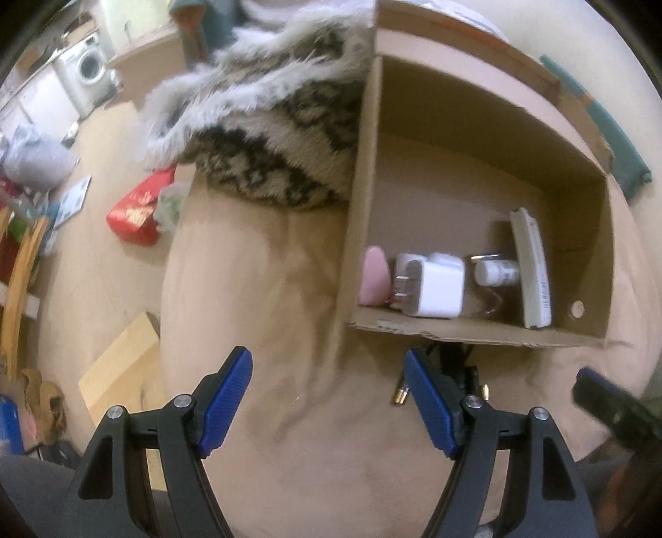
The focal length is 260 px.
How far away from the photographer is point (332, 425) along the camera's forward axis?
17.7 cm

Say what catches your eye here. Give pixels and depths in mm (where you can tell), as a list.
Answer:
- furry patterned blanket (280, 137): 186 mm
- tan bedspread (269, 290): 211 mm
- white remote (534, 264): 185 mm
- white charger (429, 287): 172 mm
- small white bottle (497, 273): 203 mm
- open box (476, 331)

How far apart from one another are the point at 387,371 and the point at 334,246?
11.8cm

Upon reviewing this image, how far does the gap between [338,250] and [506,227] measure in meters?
0.190

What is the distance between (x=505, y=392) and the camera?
19.3cm

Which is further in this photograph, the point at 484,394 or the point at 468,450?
the point at 484,394

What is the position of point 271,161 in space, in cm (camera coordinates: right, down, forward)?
(-5.1, -10.6, 20.4)

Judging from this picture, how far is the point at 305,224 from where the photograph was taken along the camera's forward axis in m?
0.237

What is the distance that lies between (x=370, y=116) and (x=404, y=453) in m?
0.249

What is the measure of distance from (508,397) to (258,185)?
0.324 meters

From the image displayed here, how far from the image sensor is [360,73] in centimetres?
17.4

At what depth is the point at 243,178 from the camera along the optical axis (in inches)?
8.58

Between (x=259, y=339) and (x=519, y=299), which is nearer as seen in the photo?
(x=259, y=339)

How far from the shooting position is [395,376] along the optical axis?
19.4 centimetres

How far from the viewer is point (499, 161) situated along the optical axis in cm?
21.0

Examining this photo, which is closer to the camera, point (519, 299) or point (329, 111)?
point (329, 111)

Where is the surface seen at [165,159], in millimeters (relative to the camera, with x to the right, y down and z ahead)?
(-171, -127, 204)

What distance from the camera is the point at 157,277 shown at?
0.668 metres
